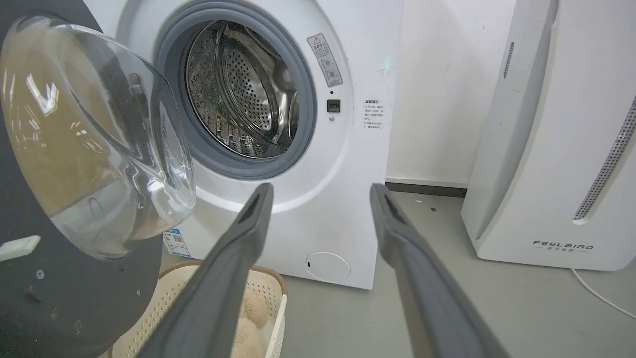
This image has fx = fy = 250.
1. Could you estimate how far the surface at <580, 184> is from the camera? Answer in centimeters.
51.2
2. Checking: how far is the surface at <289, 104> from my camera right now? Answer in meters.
0.824
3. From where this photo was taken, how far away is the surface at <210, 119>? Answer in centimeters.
75.4
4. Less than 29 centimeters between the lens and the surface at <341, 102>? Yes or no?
No
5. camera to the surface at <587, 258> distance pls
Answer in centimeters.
60.6
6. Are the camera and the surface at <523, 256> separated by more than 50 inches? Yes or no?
No
